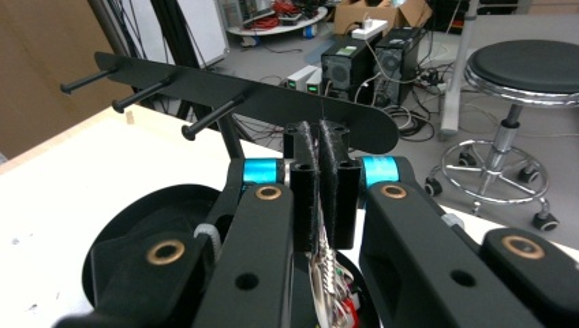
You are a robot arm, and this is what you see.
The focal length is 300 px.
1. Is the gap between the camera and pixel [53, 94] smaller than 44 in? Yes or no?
No
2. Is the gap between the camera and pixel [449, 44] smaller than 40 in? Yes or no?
No
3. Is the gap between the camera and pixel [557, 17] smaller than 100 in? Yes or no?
Yes
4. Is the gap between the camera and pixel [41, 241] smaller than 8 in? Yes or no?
No
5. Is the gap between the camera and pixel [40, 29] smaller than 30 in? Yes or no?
No
